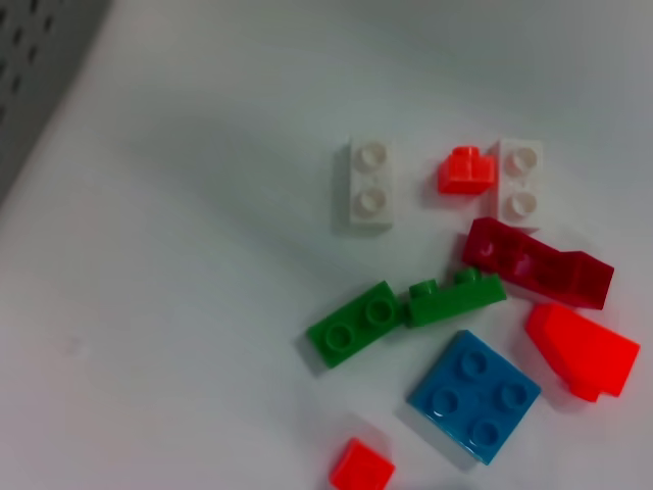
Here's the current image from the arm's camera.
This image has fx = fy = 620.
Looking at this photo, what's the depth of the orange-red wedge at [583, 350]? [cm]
20.1 cm
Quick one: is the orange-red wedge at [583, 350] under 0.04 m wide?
yes
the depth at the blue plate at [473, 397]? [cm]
20.1 cm
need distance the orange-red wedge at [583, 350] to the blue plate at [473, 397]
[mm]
38 mm
